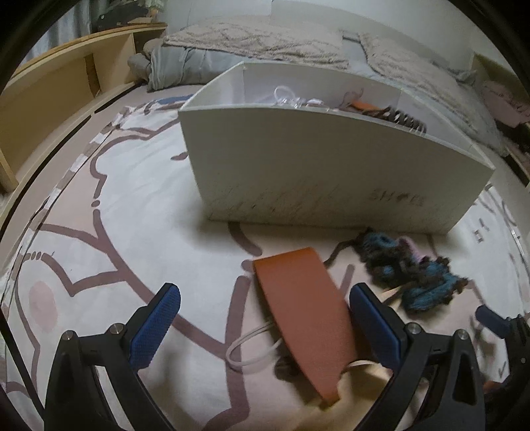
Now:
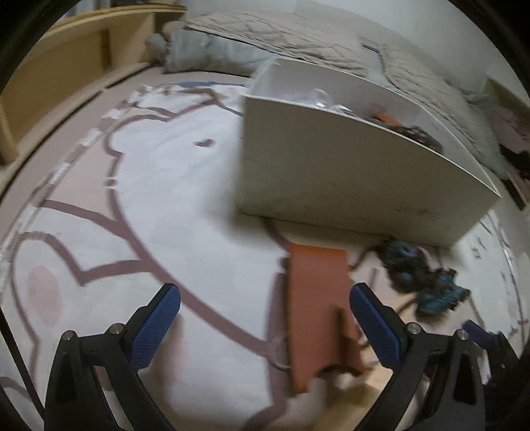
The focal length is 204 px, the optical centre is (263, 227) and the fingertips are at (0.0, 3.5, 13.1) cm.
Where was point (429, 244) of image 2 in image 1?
[419, 232]
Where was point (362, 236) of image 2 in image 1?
[336, 231]
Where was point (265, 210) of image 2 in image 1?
[230, 214]
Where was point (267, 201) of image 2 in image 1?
[230, 206]
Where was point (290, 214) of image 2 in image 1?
[255, 216]
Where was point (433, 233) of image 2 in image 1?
[421, 220]
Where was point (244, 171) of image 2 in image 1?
[197, 181]
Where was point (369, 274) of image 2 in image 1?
[345, 271]
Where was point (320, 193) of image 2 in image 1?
[284, 191]
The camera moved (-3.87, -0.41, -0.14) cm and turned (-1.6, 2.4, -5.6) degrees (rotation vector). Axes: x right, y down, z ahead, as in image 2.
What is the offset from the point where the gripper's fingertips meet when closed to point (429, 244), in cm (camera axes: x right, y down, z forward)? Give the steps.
Same point in image 1: (419, 232)
Lens distortion: too large to triangulate
Depth by eye ≈ 19.3 cm
Right of the camera ≈ 21.0 cm
Down from the camera ≈ 2.2 cm
From the fingertips = (right, down, depth) - fingertips = (21.0, 2.2, 19.3) - (0.0, 3.5, 13.1) = (21.0, -1.3, 6.2) cm
Between the fingers? no
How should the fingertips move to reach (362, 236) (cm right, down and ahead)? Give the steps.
Same point in image 1: (336, 231)
Lens distortion: too large to triangulate
Depth by eye ≈ 18.9 cm
Right of the camera ≈ 10.0 cm
Down from the camera ≈ 0.9 cm
From the fingertips = (right, down, depth) - fingertips = (10.0, 0.9, 18.9) - (0.0, 3.5, 13.1) = (10.0, -2.6, 5.8) cm
Between the fingers? no
